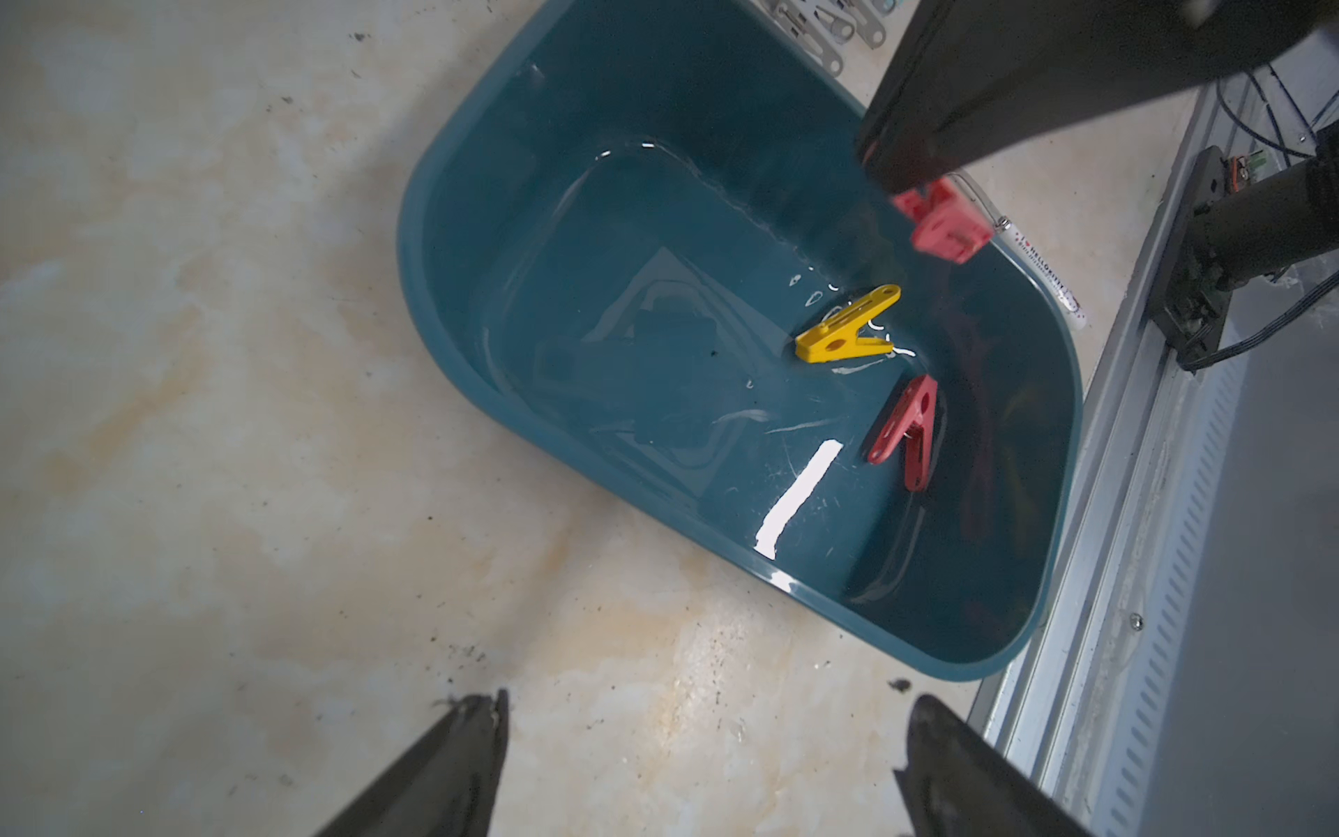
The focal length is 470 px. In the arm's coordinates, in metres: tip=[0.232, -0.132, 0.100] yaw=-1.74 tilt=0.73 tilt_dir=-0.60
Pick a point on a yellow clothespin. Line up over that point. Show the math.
Yellow clothespin: at (834, 341)
Where the gripper would land: (602, 625)
Offset right in the picture ~ 0.103 m
Offset up in the picture ~ 0.112 m
Picture right, in the arm's axes = (cos(yaw), sin(yaw)) = (cos(-1.74), sin(-1.74)) = (-0.168, -0.986)
Picture up, in the arm's axes = (-sin(yaw), cos(yaw)) = (0.986, -0.168)
Move = offset right * picture right + offset up * picture up = 0.103 * (-0.168, -0.986) + 0.112 * (0.986, -0.168) = (0.093, -0.120) m
Goal = tip + move = (0.232, -0.132) + (0.093, -0.120) = (0.325, -0.252) m
Length of the move = sqrt(0.093**2 + (-0.120)**2) = 0.152 m
Lined up before moving (within 0.02 m)? 0.152 >= 0.02, so no
